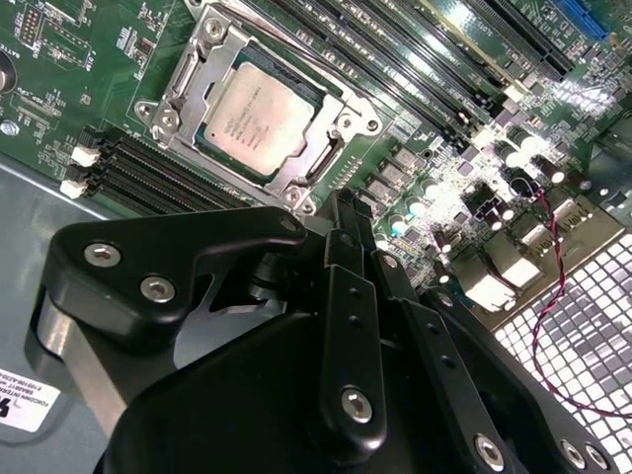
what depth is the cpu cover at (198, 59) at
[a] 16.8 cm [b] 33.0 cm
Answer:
a
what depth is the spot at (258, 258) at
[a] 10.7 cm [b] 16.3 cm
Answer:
a
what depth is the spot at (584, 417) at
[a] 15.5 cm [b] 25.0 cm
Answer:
a
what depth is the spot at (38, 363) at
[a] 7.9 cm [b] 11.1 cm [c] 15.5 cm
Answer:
a
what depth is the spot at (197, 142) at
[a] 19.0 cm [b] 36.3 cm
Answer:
a
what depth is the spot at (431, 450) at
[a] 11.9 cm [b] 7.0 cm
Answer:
b
